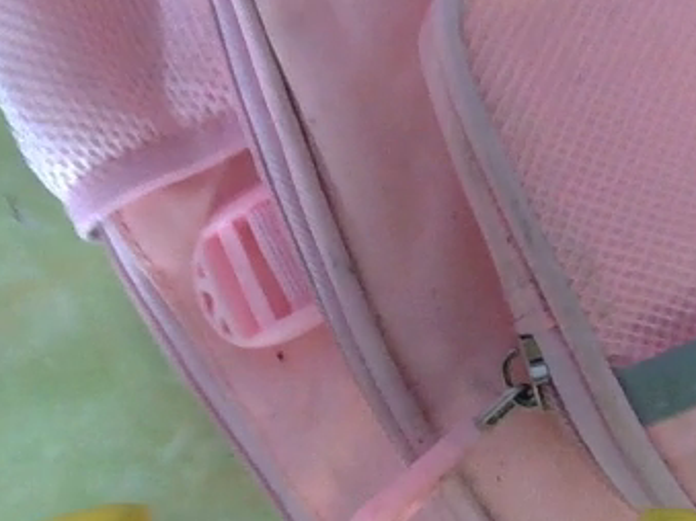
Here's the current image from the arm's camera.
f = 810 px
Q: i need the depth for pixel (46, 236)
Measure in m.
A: Approximately 0.23 meters.
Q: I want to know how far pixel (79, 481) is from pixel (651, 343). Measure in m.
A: Approximately 0.16 meters.
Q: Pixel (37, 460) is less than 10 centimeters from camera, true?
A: No.
